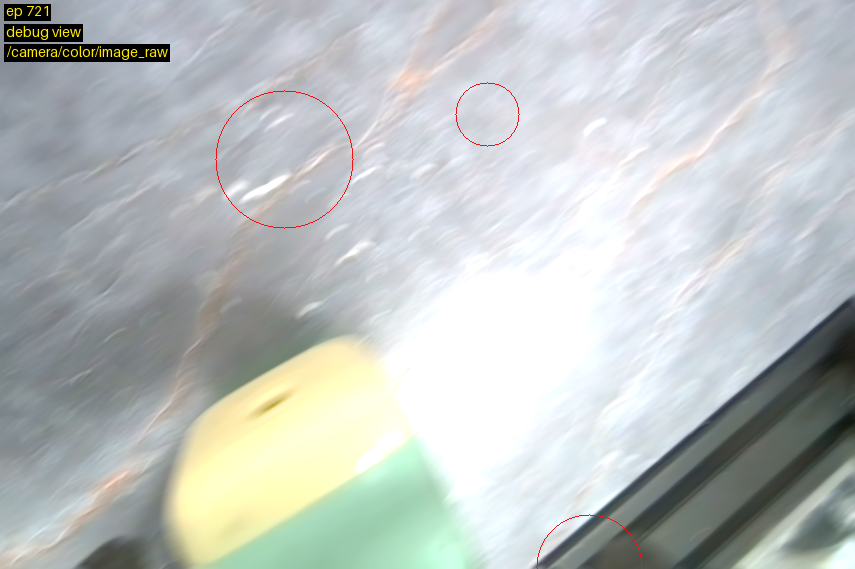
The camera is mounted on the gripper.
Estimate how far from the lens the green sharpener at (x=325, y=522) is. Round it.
Somewhere near 9cm.
